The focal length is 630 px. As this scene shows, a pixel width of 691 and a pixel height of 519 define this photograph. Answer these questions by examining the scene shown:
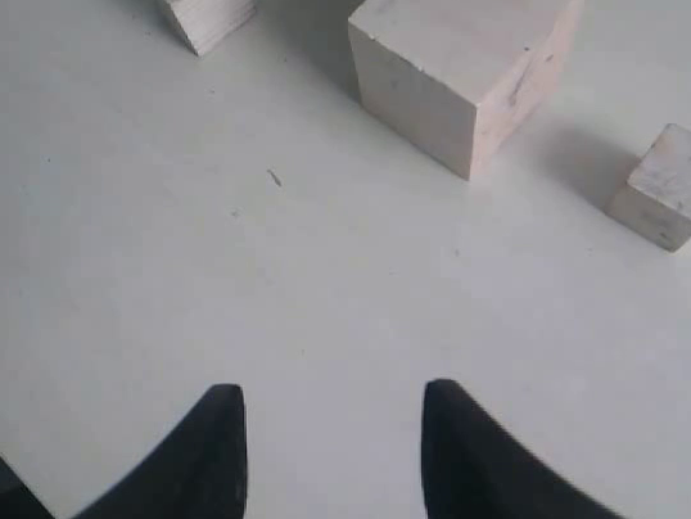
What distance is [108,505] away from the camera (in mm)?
77

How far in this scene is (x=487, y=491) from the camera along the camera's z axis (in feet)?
0.266

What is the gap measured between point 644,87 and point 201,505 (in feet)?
1.173

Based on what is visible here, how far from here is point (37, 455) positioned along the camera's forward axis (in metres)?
0.345

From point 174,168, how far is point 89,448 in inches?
6.67

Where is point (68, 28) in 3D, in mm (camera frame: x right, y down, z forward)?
(-194, -162, 440)

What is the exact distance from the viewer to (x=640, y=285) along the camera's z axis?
1.073ft

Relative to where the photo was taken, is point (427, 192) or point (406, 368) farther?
point (427, 192)

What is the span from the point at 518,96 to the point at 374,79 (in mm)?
75

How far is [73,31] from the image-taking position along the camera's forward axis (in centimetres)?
43.8

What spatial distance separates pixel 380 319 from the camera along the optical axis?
0.341m

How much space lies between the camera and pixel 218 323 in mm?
354

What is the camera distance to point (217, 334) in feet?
1.154

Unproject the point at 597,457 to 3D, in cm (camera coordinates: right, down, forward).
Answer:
(11.8, 9.3, 30.4)

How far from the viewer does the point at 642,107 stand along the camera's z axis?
35.8cm

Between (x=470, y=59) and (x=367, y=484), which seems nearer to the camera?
(x=470, y=59)

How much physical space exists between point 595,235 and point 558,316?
0.160 feet

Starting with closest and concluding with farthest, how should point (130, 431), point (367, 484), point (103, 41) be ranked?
point (367, 484)
point (130, 431)
point (103, 41)

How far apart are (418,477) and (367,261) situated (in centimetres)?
11.5

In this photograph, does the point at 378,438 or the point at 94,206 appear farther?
the point at 94,206

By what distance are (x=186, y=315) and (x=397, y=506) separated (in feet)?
0.501

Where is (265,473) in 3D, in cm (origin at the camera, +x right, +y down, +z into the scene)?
(-4.1, 10.9, 32.4)

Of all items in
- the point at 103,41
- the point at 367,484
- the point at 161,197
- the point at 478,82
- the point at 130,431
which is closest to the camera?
the point at 478,82
